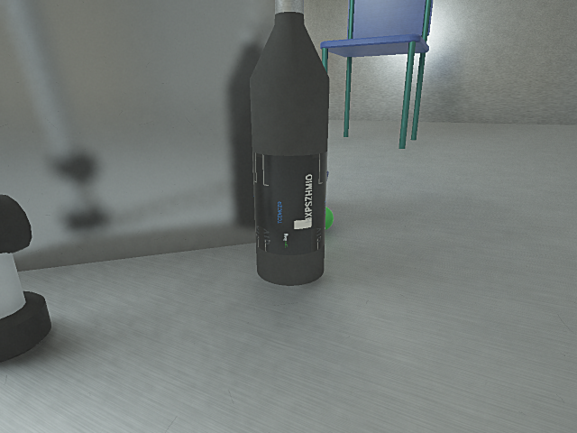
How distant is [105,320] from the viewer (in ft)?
1.16

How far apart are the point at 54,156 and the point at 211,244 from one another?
8.98 inches

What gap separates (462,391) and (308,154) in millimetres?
252

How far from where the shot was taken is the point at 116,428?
0.778 feet

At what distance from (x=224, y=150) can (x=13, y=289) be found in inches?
11.12

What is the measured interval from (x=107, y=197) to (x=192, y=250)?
0.443 ft

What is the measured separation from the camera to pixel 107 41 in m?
0.41

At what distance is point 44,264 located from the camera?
1.515ft

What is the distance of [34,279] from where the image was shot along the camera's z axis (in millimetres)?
436

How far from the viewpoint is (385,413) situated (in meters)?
0.25

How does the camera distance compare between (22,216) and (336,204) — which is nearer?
(22,216)

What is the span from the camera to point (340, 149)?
1.55 metres

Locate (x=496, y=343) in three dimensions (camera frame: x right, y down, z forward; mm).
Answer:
(189, 115, 317)

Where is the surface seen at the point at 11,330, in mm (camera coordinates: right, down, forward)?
(-234, 96, 293)

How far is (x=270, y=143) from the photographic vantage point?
0.37 meters

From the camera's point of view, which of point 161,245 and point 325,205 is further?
point 161,245

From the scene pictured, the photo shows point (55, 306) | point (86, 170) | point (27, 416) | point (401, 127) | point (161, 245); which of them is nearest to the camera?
point (27, 416)
